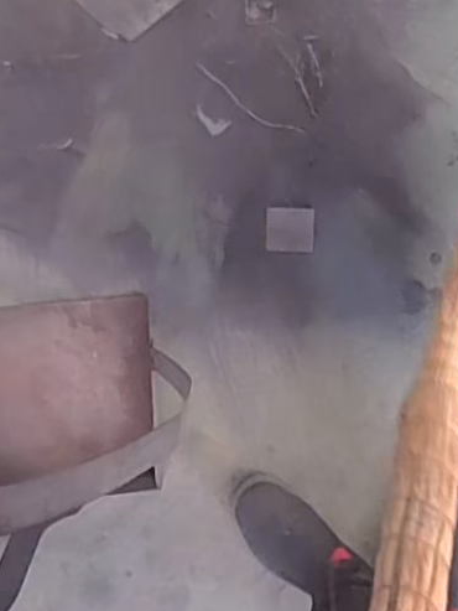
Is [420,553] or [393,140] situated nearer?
[420,553]

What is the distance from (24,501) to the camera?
50.0cm

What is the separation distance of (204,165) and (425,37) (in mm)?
347

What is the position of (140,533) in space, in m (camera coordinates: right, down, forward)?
(-0.124, 0.314, 1.048)

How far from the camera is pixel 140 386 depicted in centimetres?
101.6

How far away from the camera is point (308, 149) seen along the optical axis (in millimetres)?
977

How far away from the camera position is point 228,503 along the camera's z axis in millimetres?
1048

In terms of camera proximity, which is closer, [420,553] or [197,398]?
[420,553]

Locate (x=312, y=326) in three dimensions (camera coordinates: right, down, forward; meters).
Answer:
(0.116, 0.028, 1.018)

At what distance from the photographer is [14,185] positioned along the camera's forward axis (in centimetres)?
98.7

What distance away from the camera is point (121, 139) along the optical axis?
0.985m

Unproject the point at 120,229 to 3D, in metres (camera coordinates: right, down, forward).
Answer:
(-0.151, -0.106, 1.002)

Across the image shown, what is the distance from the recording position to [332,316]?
1.016 metres

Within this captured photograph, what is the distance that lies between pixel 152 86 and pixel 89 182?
16.0cm

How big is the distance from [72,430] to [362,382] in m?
0.409

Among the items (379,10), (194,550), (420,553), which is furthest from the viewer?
(194,550)

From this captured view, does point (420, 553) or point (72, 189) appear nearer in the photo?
point (420, 553)

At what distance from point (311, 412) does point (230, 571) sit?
0.250 meters

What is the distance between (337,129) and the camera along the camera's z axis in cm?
97.6

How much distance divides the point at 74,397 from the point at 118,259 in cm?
20.0

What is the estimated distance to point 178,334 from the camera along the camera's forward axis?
1.018m

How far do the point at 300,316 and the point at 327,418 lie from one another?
0.476 ft

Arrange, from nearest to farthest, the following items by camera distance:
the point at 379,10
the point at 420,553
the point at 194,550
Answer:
the point at 420,553
the point at 379,10
the point at 194,550
